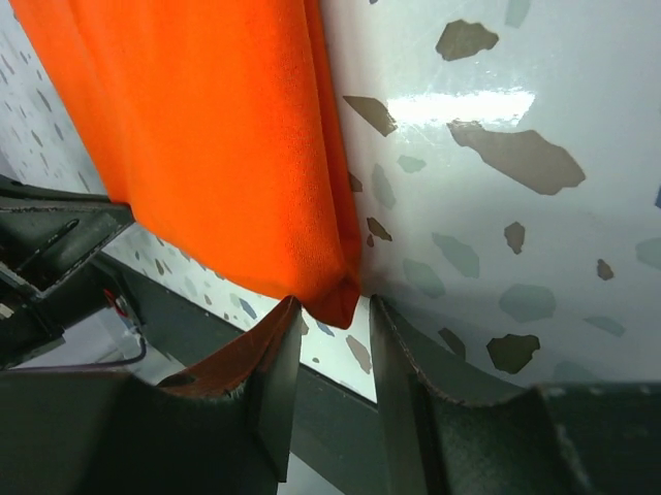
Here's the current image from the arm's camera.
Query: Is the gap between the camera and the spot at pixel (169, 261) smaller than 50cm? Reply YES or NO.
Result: YES
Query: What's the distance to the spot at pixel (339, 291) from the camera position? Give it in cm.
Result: 14.7cm
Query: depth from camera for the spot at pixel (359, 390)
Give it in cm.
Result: 19.5cm
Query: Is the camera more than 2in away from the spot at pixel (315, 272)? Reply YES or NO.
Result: YES
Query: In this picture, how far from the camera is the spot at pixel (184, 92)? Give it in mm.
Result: 146mm
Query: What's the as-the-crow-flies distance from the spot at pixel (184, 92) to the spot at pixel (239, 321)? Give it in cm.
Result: 15.6cm
